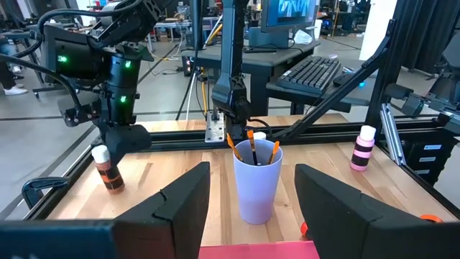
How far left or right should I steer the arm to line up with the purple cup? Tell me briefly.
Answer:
Roughly 0.027 m right for the purple cup.
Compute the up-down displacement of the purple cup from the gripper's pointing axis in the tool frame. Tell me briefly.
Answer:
Estimate: 0.127 m down.
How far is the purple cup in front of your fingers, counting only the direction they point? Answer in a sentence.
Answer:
The purple cup is 0.203 m ahead.
